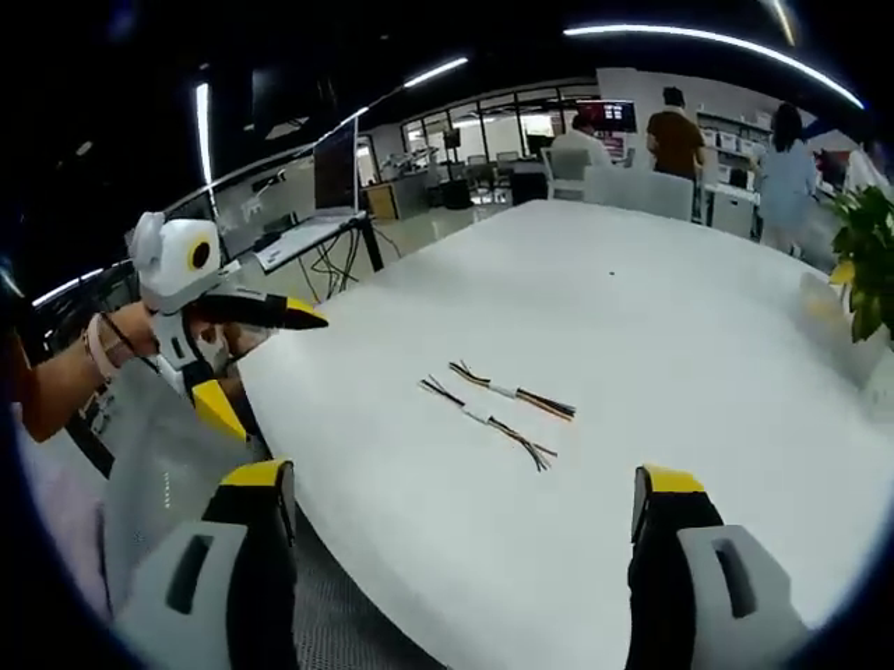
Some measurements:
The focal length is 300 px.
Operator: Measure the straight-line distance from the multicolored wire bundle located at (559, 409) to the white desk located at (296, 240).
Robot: 67.7 cm
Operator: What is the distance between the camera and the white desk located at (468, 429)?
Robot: 28.9 cm
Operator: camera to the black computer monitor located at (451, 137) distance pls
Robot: 393.0 cm
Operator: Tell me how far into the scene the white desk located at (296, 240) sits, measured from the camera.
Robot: 61.9 cm
